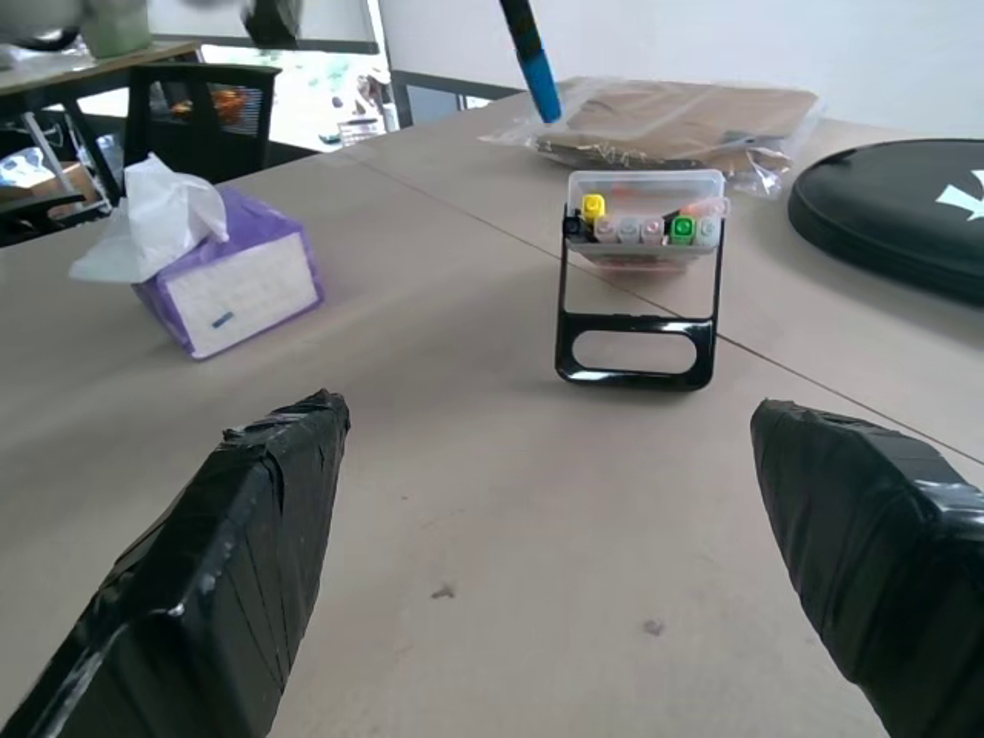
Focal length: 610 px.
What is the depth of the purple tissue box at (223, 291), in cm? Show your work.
True size ≈ 9.6 cm
Edge pixels: (176, 339), (294, 221)
Size in pixels = sqrt((294 - 176)^2 + (339 - 221)^2) = 167 px
Distance from the camera = focal length * true size / size in pixels = 610 * 9.6 / 167 = 35.1 cm
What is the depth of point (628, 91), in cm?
57.9
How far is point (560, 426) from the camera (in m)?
0.277
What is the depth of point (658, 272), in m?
0.368
